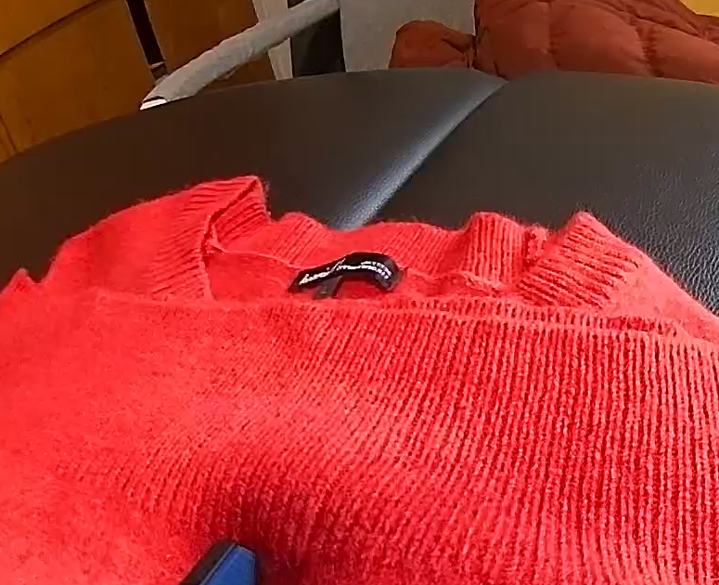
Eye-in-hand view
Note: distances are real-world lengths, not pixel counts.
distance between the spot at <490, 36> and the spot at <188, 259> = 469 mm
camera range to the spot at <276, 561> = 115 mm
depth at the spot at <490, 36> = 565 mm
depth at the spot at <442, 581> = 97 mm
closer to viewer the spot at <635, 202> vs the spot at <391, 424> = The spot at <391, 424>
farthest of the spot at <53, 512> and the spot at <188, 259> = The spot at <188, 259>
the spot at <635, 202>–the spot at <442, 581> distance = 181 mm
